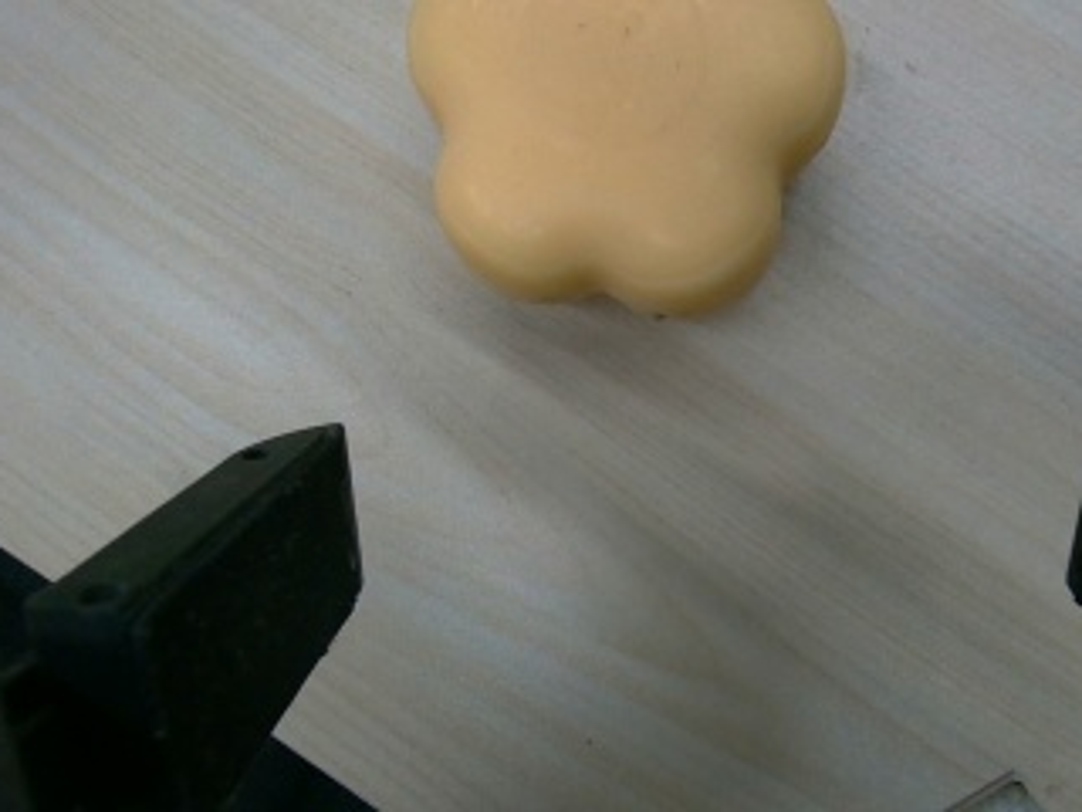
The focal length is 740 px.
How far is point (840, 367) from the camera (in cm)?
13.6
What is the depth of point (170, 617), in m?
0.058
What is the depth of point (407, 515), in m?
0.143
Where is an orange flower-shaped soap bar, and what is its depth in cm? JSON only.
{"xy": [637, 113], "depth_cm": 10.5}
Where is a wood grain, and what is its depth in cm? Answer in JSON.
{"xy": [718, 522], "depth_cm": 14.0}
